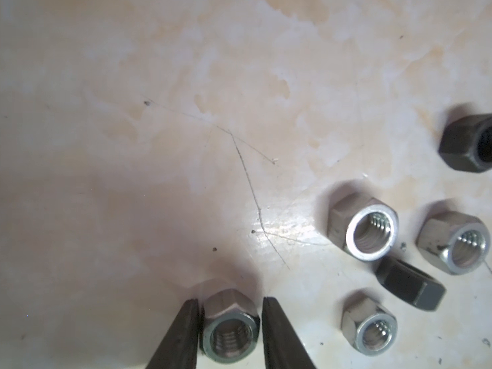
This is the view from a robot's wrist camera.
Prompt: If I'm the end effector, what's the offset to the silver nut seen at (229, 333) from my fingertips (m)? Round it.
Response: Right by 0.00 m; down by 0.01 m; back by 0.00 m.

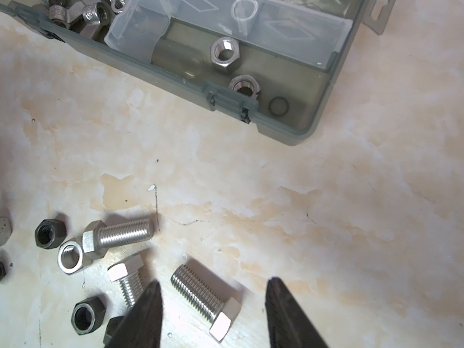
Prompt: If I'm the end effector, what's the offset to the hex nut seen at (224, 53) from my fingertips?
1) right by 0.01 m; up by 0.06 m; forward by 0.17 m 2) right by 0.01 m; down by 0.06 m; forward by 0.17 m
Response: 1

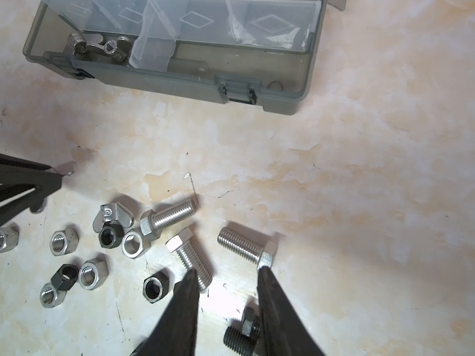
Prompt: If I'm the end effector, what's the offset to the black screw seen at (237, 339) from my fingertips?
1) right by 0.01 m; up by 0.11 m; forward by 0.03 m 2) right by 0.01 m; down by 0.11 m; forward by 0.03 m
Response: 2

